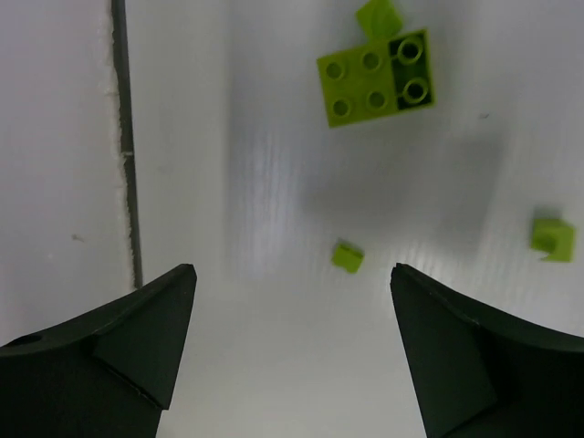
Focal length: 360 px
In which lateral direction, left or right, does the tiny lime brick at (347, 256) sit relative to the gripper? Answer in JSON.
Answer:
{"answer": "right"}
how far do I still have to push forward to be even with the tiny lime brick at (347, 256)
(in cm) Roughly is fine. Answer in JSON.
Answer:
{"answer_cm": 3}
